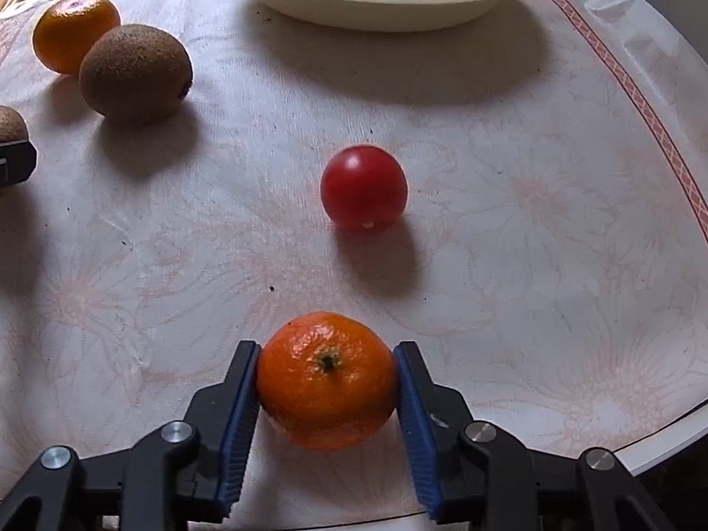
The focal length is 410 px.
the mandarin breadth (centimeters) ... 3.5
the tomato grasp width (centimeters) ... 3.1
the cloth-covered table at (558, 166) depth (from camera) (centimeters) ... 16.6
